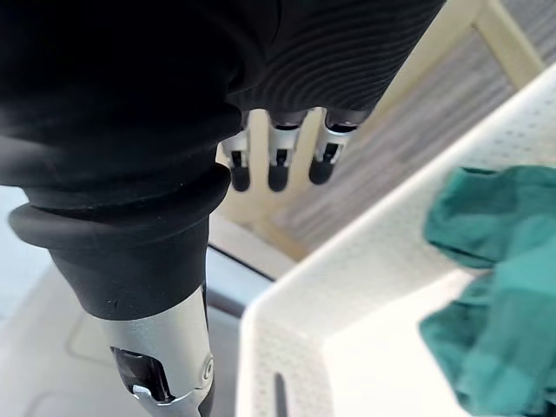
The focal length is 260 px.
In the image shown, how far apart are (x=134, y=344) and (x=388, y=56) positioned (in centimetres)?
10.0

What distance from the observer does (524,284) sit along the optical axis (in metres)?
0.177

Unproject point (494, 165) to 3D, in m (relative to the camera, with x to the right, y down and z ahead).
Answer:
(0.177, -0.043, 0.205)

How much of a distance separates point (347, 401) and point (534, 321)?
0.210 m

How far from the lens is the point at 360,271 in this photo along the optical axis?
29.4 cm

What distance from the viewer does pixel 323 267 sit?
0.980 ft

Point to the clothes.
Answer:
(495,287)

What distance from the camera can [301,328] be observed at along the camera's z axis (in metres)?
0.346

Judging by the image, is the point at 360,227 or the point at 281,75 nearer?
the point at 281,75

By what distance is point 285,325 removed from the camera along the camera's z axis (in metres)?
0.345

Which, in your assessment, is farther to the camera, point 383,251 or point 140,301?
point 383,251

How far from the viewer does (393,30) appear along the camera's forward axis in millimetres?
60

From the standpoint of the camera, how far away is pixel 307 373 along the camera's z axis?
0.336 metres

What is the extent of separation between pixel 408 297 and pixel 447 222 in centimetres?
10.6

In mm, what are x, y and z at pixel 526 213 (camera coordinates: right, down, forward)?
(196, -5, 197)

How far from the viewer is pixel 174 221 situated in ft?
0.180

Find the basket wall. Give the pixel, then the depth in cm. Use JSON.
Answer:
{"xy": [365, 252], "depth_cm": 28.1}
